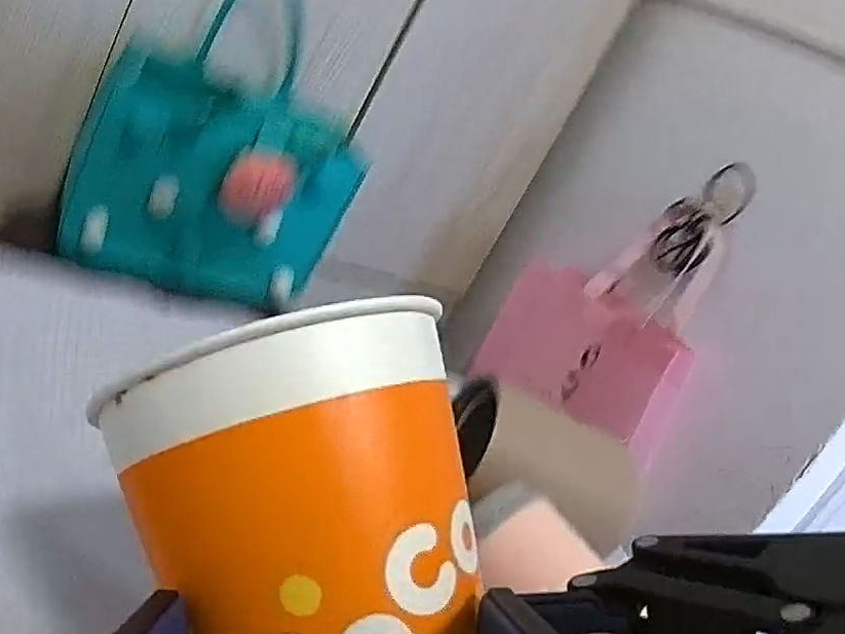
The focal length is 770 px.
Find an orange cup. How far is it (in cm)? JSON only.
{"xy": [285, 457], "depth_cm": 13.6}
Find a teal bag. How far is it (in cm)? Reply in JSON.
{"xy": [200, 184], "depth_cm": 75.0}
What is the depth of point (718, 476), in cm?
85.4
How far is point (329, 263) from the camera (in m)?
1.141
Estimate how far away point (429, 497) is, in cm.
14.5
